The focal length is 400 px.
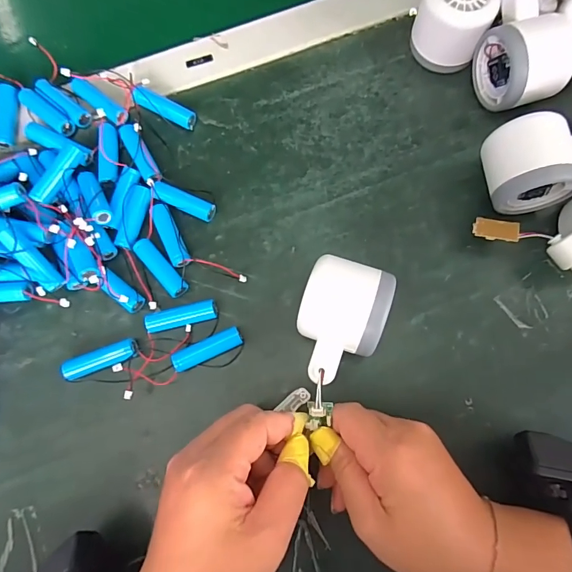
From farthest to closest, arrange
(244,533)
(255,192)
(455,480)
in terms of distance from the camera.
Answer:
(255,192) → (455,480) → (244,533)

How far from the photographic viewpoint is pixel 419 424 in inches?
9.15

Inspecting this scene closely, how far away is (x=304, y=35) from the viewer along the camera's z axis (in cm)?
35.8

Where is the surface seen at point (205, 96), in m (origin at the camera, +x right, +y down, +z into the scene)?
(-0.068, -0.160, 0.350)

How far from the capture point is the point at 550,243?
0.280 m

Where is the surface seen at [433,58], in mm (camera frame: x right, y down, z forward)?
(123, -189, 332)

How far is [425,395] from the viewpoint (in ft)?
0.935

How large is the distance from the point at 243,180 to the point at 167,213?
0.066m

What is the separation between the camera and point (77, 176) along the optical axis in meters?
0.328

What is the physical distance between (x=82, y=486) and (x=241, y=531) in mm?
155

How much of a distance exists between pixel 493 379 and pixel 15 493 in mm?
349

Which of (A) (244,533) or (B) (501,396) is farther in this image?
(B) (501,396)

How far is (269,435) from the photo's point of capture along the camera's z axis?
0.755ft

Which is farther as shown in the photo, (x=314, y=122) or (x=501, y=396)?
(x=314, y=122)

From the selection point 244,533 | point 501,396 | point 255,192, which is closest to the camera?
point 244,533

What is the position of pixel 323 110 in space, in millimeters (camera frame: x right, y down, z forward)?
(32, -149, 344)

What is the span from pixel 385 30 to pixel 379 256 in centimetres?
20.8

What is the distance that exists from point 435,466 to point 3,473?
0.955ft

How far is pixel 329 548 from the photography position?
26.6 cm

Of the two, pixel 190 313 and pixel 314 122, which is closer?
pixel 190 313

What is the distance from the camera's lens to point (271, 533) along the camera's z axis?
20.0cm

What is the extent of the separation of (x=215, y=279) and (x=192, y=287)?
19 mm

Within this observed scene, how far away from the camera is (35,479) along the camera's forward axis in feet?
0.957
